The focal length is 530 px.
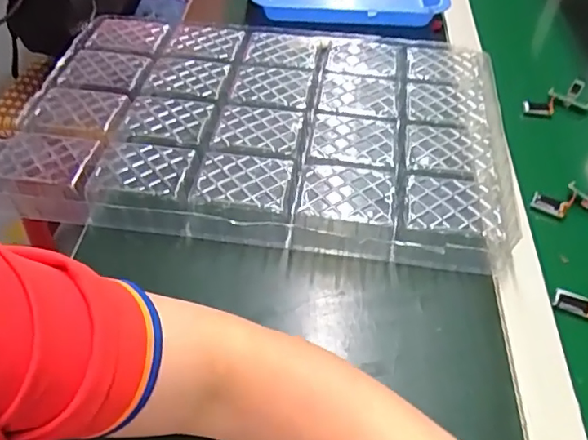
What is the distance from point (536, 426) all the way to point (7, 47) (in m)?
2.09

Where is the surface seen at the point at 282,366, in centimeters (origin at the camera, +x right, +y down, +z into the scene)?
(-0.6, 7.8, 27.5)

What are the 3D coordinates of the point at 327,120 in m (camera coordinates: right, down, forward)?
(0.031, -0.091, 0.509)

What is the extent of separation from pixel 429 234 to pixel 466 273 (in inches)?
2.06

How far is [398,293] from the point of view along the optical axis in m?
0.42

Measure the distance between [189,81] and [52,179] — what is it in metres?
0.17

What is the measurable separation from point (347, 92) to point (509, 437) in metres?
0.34

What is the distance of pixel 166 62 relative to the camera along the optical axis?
1.833 feet

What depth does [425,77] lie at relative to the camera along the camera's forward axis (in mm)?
566

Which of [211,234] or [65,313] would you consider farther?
[211,234]

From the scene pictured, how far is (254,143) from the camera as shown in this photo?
0.48 meters

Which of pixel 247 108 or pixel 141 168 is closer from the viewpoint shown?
pixel 141 168

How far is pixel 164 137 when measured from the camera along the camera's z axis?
481 mm

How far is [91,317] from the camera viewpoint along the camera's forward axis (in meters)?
0.22

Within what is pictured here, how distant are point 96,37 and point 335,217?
0.35m

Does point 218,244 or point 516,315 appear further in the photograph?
point 218,244

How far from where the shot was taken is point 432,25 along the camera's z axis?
70.4 cm

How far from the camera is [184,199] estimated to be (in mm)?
435

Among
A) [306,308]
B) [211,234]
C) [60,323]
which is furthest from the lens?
[211,234]

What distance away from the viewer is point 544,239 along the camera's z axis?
1.556 ft

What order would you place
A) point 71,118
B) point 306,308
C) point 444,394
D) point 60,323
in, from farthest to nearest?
point 71,118, point 306,308, point 444,394, point 60,323

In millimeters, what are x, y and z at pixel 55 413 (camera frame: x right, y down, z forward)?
(-97, 79, 209)

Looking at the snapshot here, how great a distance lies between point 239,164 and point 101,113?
5.72 inches
